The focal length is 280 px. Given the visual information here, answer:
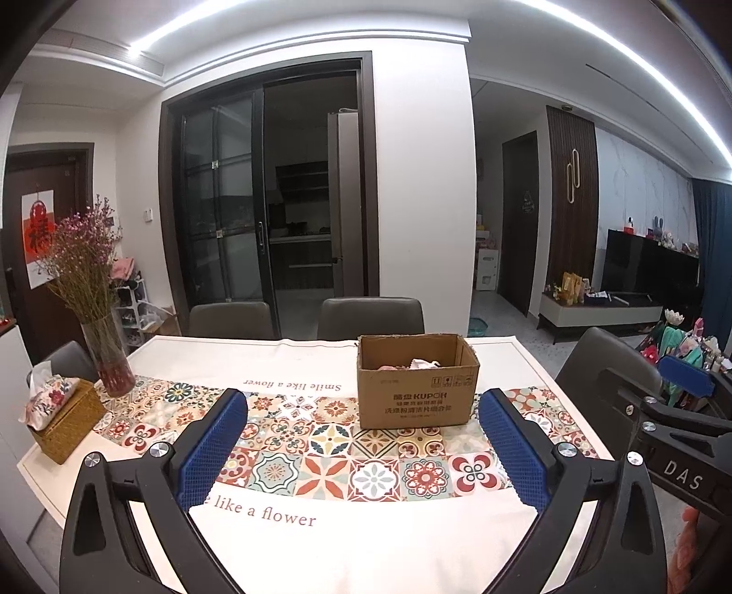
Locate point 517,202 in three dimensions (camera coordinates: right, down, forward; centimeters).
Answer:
(192.1, -134.5, 292.7)

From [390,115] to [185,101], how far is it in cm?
151.2

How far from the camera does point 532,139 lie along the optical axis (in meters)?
2.226

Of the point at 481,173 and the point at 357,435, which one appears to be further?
the point at 481,173

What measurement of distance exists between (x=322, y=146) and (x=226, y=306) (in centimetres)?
312.4

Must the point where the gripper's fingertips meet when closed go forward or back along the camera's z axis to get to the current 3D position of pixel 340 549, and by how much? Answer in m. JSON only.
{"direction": "forward", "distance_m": 0.173}

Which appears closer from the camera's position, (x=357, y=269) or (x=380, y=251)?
(x=380, y=251)

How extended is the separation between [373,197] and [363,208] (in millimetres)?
113

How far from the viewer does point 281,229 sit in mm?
3850

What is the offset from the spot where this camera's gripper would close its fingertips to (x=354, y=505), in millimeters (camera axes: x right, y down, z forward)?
(-14, 284, 252)

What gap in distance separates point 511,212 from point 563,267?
1180 mm

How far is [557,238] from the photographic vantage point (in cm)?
222.8

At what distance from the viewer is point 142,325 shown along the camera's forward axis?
66.54 inches

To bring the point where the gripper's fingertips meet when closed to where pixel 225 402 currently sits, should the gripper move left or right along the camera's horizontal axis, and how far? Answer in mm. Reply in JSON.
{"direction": "left", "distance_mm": 54}

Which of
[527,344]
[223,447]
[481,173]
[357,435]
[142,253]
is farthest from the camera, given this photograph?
[481,173]

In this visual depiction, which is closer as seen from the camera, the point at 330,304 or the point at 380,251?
the point at 330,304

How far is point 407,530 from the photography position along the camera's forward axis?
333 millimetres

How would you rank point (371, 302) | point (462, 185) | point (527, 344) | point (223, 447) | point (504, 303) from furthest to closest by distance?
point (504, 303)
point (527, 344)
point (462, 185)
point (371, 302)
point (223, 447)

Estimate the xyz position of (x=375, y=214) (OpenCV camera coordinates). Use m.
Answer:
(0.076, -0.562, 1.580)

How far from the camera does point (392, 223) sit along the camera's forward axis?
5.222 ft

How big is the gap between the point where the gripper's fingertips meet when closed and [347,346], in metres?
0.788

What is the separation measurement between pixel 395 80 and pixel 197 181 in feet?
4.916

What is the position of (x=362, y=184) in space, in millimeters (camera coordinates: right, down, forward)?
(-4, -767, 1584)

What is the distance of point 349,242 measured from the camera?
1.830m

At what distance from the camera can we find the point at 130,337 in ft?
5.642

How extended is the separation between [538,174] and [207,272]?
3284 mm

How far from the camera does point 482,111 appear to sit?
9.170 ft
